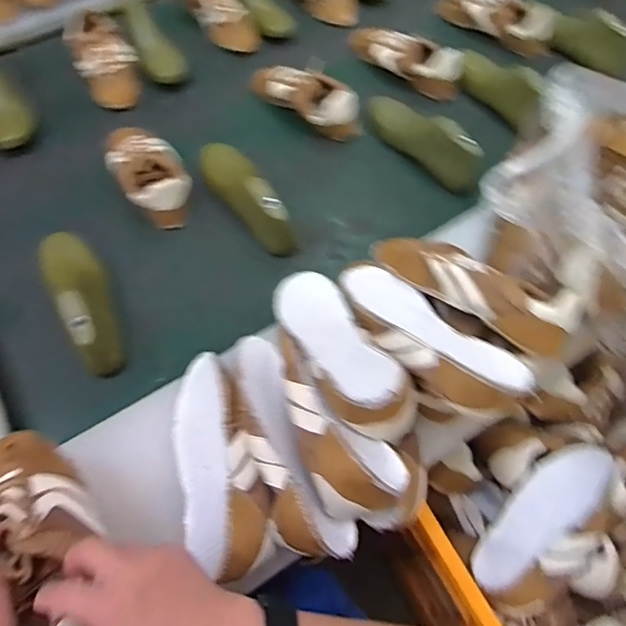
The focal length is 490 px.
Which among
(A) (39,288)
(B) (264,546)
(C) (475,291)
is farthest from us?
(A) (39,288)

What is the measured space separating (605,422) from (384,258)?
480mm

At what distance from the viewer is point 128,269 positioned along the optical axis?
2.457 ft

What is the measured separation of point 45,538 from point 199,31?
0.97 m

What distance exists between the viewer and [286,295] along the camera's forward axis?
1.846 feet

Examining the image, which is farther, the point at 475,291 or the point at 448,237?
the point at 448,237

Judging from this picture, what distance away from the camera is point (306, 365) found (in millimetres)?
487

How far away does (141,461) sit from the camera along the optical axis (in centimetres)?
52.8

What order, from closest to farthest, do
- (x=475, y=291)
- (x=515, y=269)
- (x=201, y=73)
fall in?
(x=475, y=291)
(x=515, y=269)
(x=201, y=73)

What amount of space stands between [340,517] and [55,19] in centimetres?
105.9

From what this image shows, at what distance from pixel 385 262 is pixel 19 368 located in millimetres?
504

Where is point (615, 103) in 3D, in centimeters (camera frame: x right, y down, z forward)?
(34.3, -23.7, 55.5)

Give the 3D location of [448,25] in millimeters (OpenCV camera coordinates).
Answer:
(290, -616, 1050)

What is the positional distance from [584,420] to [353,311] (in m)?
0.45

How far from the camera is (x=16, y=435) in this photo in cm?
46.9

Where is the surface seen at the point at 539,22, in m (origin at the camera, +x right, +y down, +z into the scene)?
(0.424, -0.545, 0.917)

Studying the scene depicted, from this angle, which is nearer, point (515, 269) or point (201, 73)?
point (515, 269)

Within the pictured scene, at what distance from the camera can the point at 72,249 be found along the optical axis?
0.72m

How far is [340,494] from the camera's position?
433 millimetres

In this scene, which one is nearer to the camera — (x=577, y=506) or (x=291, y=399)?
(x=291, y=399)

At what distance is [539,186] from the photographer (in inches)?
20.50

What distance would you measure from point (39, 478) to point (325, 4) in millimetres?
1046

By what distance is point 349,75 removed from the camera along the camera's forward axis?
0.92 metres
